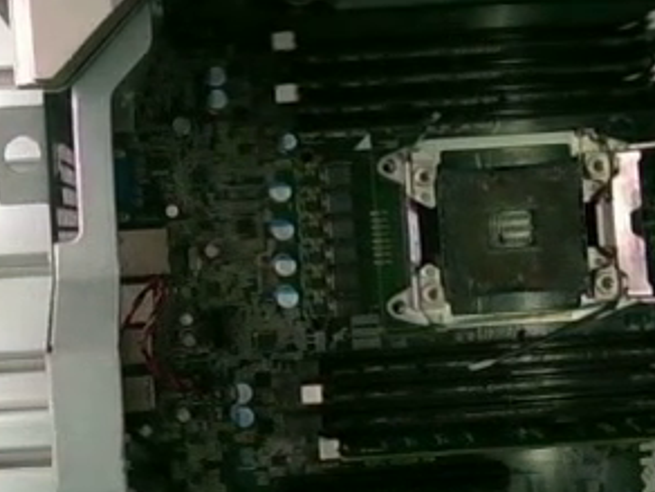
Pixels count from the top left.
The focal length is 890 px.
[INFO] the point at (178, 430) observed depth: 34.9 cm
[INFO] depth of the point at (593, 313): 37.6 cm
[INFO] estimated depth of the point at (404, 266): 36.3 cm
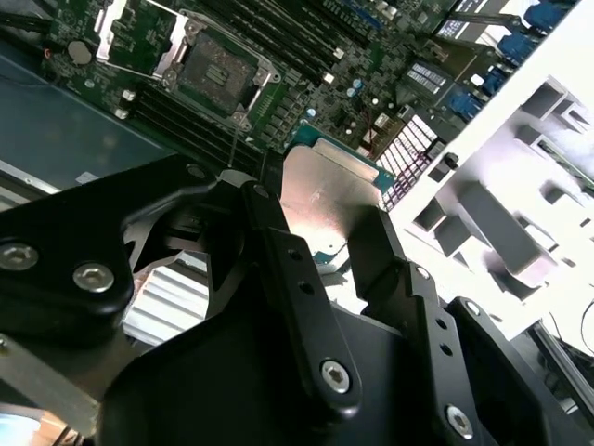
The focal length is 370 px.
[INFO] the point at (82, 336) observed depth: 6.1 cm
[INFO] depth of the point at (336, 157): 13.9 cm
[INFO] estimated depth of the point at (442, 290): 49.6 cm
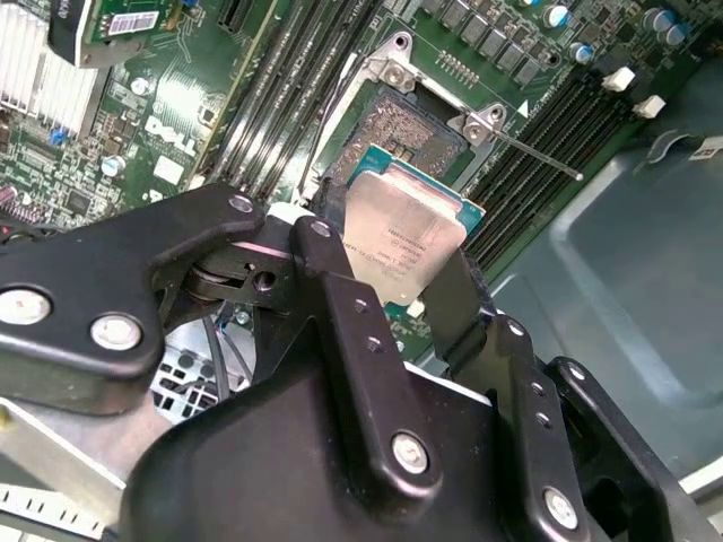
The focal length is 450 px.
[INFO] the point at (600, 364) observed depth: 17.4 cm
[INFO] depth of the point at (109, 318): 6.2 cm
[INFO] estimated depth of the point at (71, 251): 6.8 cm
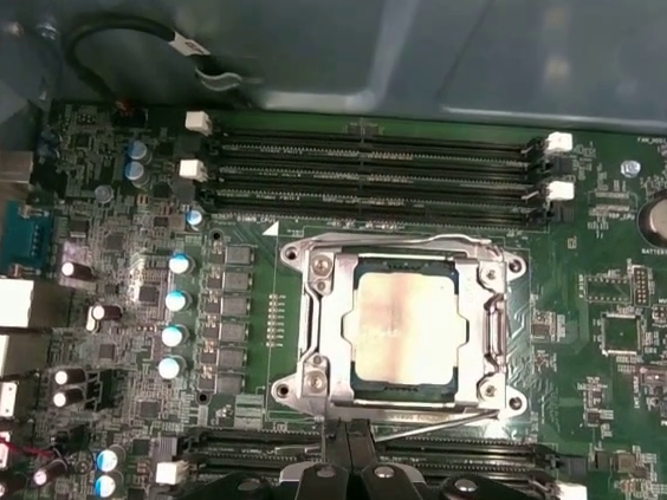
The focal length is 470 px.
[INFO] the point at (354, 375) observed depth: 18.6 cm
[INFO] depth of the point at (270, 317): 19.1 cm
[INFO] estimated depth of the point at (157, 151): 20.0 cm
